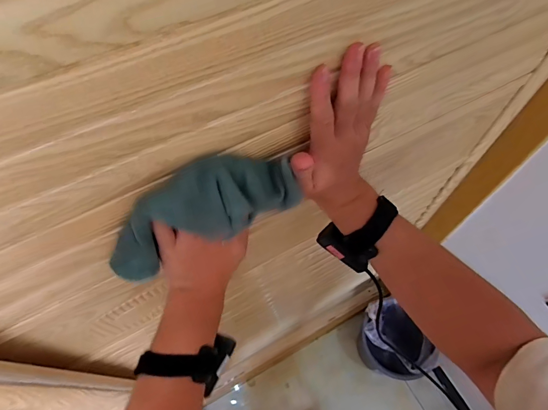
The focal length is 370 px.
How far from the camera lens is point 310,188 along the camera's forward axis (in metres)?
0.376

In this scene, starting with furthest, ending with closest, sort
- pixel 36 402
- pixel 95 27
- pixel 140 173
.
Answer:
pixel 36 402 → pixel 140 173 → pixel 95 27

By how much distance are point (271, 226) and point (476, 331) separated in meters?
1.023

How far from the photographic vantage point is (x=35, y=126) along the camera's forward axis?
21.5 cm

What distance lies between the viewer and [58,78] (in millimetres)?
200

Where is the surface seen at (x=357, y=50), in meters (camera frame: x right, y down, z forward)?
(0.066, -0.122, 0.291)

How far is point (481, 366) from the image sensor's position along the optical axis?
0.393 metres

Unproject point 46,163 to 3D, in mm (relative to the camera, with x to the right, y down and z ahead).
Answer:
(-147, -27, 239)

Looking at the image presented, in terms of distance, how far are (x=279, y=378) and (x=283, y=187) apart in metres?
1.247

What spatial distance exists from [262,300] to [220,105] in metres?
1.232

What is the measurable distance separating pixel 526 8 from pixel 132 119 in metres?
0.426

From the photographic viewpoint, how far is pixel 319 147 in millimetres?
346

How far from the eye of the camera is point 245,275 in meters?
1.417

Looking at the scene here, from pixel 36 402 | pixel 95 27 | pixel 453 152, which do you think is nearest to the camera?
pixel 95 27

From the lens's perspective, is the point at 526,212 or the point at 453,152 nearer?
the point at 453,152

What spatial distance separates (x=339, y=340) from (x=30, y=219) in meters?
1.412

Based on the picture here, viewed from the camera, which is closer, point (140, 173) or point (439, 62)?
point (140, 173)

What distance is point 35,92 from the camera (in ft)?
0.656

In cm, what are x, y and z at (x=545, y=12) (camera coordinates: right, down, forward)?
(31.3, -22.3, 42.6)

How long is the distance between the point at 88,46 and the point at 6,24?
0.036 m

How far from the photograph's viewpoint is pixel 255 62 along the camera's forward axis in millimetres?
259

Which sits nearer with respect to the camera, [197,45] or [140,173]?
[197,45]

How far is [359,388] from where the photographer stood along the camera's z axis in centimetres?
144.1
